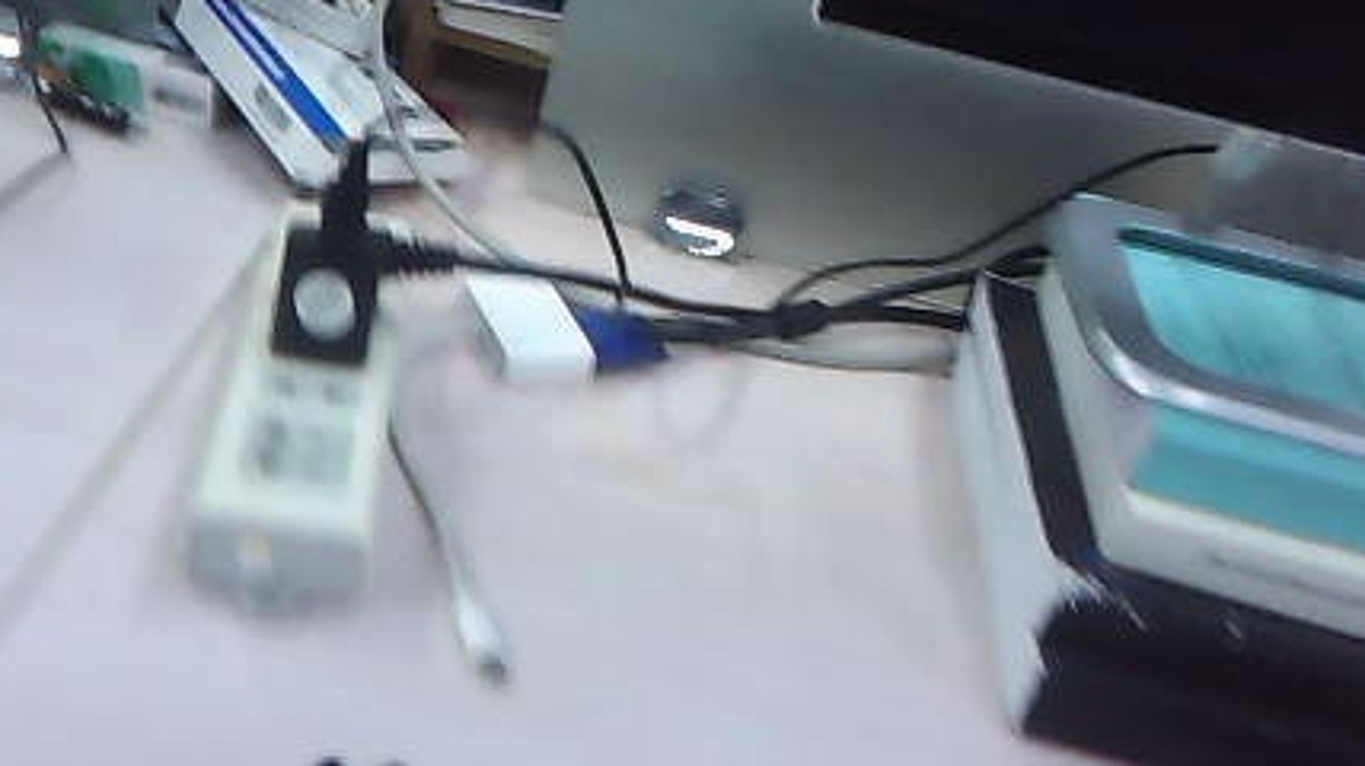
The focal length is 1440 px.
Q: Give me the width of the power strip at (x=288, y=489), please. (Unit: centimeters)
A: 5.4 cm
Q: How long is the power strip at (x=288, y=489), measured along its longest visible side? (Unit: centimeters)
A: 11.3 cm
